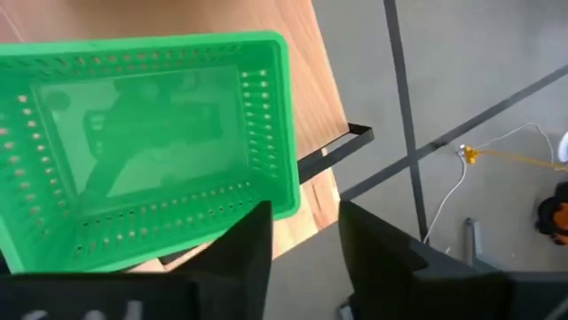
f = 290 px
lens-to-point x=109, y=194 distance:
0.2 m
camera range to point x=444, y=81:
1.7 m
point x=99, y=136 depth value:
0.2 m
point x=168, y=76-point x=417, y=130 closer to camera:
Point x=168, y=76
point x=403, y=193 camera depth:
1.7 m
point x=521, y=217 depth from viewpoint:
2.4 m
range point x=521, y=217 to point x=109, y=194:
3.1 m
